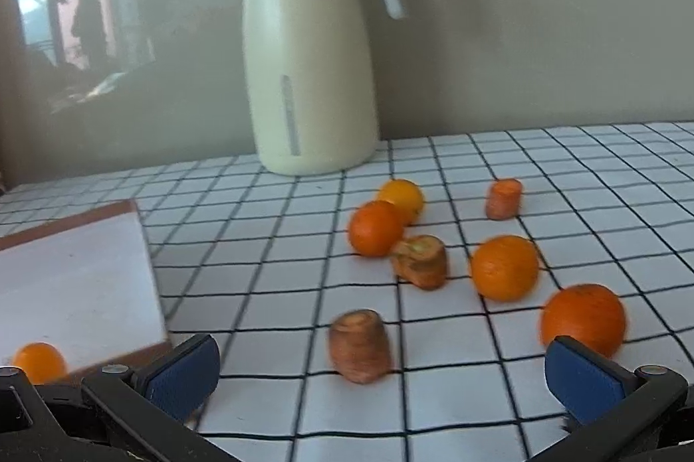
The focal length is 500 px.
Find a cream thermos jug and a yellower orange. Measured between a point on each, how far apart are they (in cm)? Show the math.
Cream thermos jug: pixel (309, 46), depth ≈ 45.0 cm
Yellower orange: pixel (401, 198), depth ≈ 36.3 cm
Difference in the image plane ≈ 17.2 cm
Depth difference = 45.0 − 36.3 = 8.7 cm
Total distance = √(difference in the image plane² + depth difference²) = √(17.2² + 8.7²) = 19.3 cm
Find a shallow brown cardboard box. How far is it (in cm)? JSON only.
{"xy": [11, 291], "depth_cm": 31.0}
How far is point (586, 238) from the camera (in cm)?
33.1
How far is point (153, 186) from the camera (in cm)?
52.4
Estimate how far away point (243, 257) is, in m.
0.354
